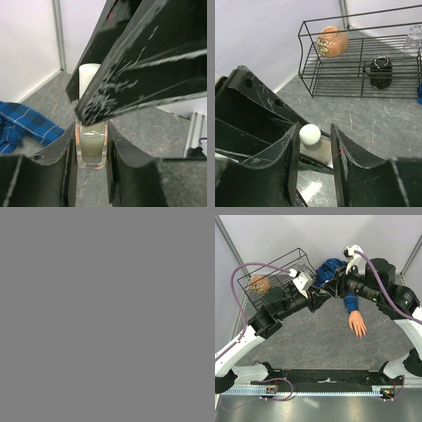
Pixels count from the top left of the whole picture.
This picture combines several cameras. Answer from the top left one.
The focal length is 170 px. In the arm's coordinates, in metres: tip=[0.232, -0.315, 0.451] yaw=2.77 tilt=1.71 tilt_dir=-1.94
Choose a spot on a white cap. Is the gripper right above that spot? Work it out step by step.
White cap: at (89, 77)
Going straight down, the gripper lands at: (92, 125)
Gap right in the picture ≈ -0.003 m
Gap up in the picture ≈ -0.014 m (as if seen from straight overhead; perspective puts the point's pixel above the landing spot)
Picture right, in the arm's axes = (cos(yaw), sin(yaw)) = (cos(2.77), sin(2.77)) = (-0.932, 0.363)
Picture up, in the arm's axes = (-sin(yaw), cos(yaw)) = (-0.363, -0.932)
Move = gap right × picture right + gap up × picture up = -0.003 × (-0.932, 0.363) + (-0.014) × (-0.363, -0.932) = (0.008, 0.012) m
Goal = tip + move = (0.232, -0.315) + (0.008, 0.012) = (0.240, -0.303) m
Distance to move = √(0.008² + 0.012²) = 0.014 m
Lined up (within 0.02 m)? 0.014 < 0.02, so yes
